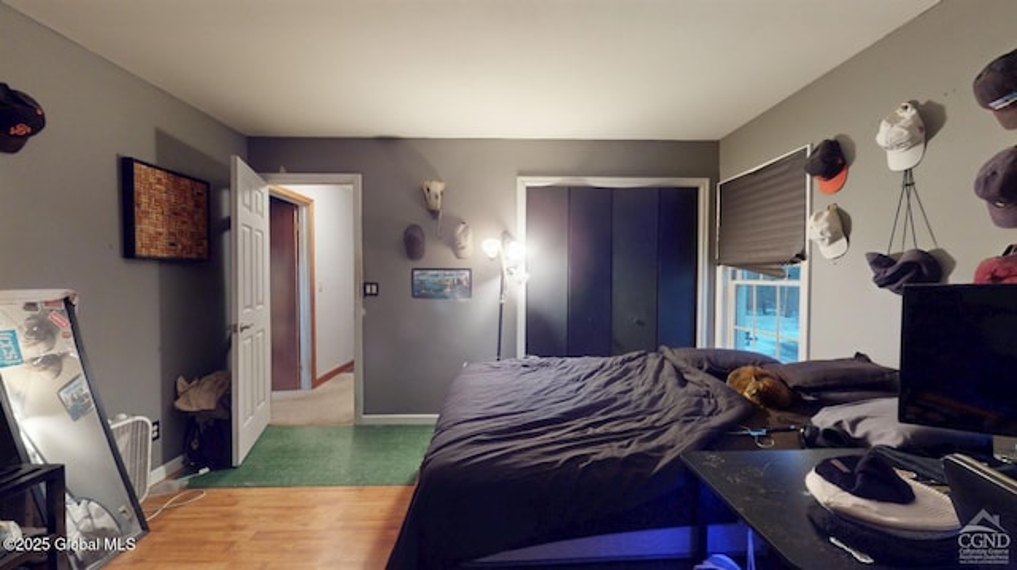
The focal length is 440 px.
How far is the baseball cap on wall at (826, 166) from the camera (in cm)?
235.4
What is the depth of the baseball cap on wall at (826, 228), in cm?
238.7
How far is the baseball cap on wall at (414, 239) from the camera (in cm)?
365.6
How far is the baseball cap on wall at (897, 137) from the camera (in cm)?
192.4
